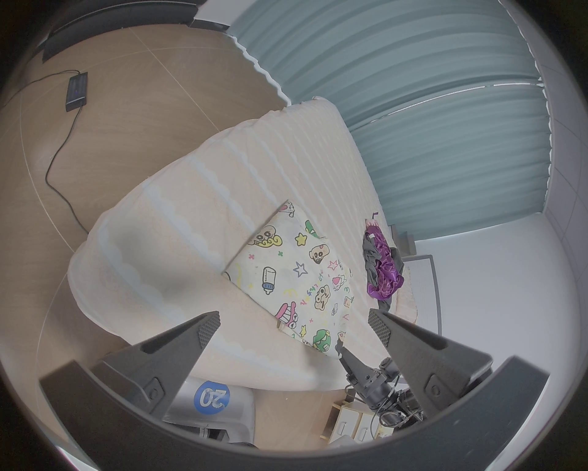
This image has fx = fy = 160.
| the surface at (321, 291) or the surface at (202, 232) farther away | surface at (321, 291) |
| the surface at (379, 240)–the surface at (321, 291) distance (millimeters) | 563 |
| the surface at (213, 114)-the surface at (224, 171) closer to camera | surface at (224, 171) |
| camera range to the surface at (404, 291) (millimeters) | 1313 |
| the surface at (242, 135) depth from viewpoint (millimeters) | 265 |
